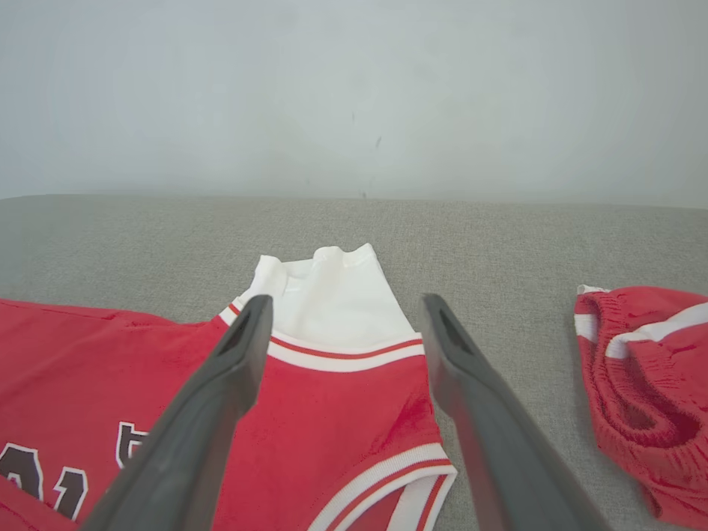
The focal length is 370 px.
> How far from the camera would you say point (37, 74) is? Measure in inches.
21.1 in
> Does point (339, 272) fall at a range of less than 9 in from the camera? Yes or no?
no
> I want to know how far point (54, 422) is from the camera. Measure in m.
0.245 m
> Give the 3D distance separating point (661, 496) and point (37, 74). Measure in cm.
82.7 cm
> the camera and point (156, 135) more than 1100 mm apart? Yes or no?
no
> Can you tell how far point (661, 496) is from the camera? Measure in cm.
16.2 cm
